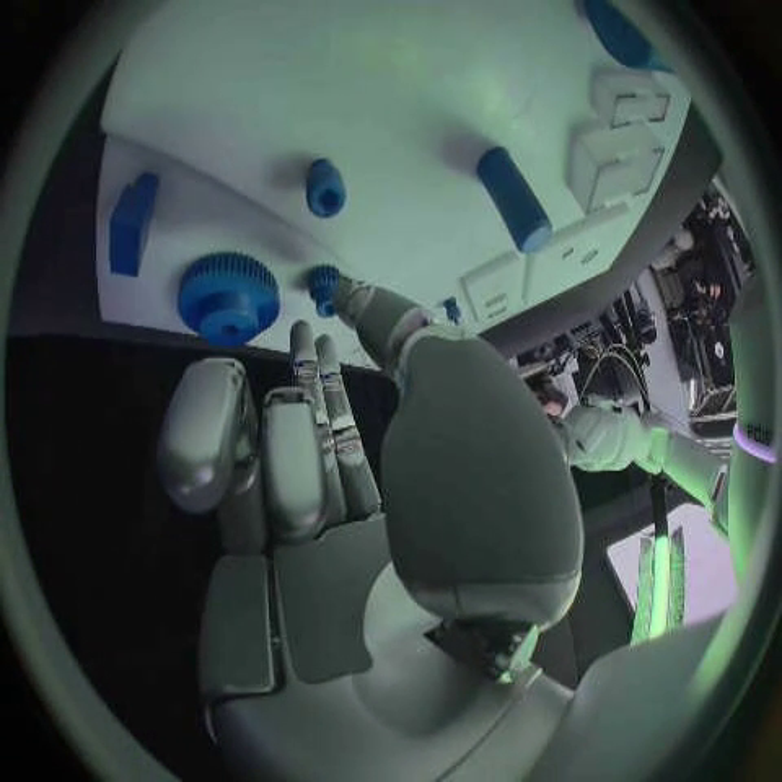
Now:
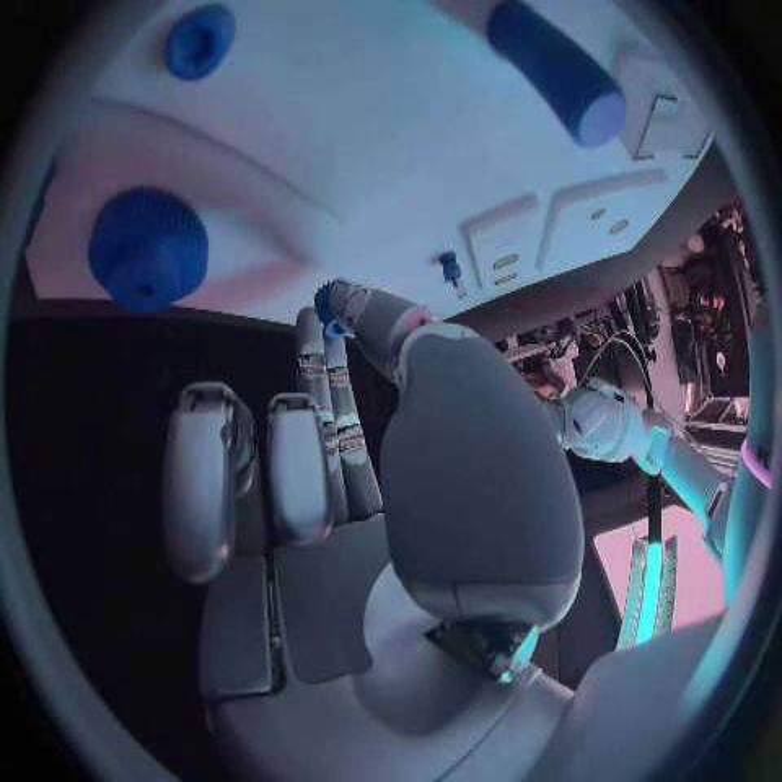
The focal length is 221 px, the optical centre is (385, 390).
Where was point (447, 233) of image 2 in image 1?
[448, 284]
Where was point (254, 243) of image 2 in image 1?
[309, 298]
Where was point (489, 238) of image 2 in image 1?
[482, 285]
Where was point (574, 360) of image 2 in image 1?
[574, 375]
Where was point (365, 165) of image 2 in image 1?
[396, 251]
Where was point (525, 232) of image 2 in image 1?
[509, 276]
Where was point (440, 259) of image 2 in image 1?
[444, 304]
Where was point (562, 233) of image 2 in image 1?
[541, 272]
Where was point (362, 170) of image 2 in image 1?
[394, 253]
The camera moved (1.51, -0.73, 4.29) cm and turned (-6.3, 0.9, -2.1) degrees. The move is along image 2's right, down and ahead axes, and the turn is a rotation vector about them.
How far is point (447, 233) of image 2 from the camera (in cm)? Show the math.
Same point in image 1: (448, 284)
Lens distortion: too large to triangulate
Estimated depth ≈ 13.1 cm
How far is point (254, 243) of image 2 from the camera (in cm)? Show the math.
Same point in image 1: (309, 298)
Lens distortion: too large to triangulate
Estimated depth ≈ 9.4 cm
